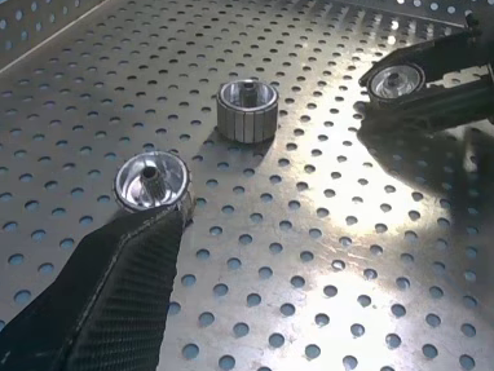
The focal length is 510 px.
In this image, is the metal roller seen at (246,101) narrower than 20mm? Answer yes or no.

No.

